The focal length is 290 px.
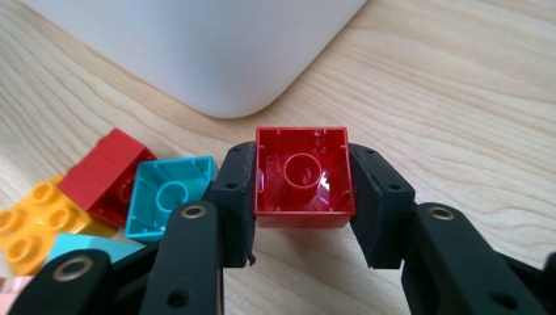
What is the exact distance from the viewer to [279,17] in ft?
0.341

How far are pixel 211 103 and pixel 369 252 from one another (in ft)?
0.293

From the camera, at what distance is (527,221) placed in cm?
11.7

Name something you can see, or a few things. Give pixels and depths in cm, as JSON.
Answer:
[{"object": "red brick", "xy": [303, 172], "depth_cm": 10.1}, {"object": "teal brick", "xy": [167, 193], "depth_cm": 11.6}]

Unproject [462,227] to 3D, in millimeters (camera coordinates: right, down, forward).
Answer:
(42, 16, 64)

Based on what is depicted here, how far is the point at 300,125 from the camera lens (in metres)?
0.148

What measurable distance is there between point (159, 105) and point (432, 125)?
0.147 meters

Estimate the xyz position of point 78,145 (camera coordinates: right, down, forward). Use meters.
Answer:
(-0.109, -0.007, 0.155)

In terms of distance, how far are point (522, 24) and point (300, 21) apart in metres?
0.147

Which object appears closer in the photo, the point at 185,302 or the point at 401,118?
the point at 185,302

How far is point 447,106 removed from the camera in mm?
146

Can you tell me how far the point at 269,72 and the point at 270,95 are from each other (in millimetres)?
14

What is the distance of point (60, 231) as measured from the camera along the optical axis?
111 mm

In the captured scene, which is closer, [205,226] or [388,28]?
[205,226]

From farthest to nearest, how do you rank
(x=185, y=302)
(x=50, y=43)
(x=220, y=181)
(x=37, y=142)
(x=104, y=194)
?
(x=50, y=43), (x=37, y=142), (x=104, y=194), (x=220, y=181), (x=185, y=302)

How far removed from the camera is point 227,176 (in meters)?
0.081

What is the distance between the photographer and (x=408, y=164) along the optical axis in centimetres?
13.3

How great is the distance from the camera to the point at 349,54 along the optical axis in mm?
169
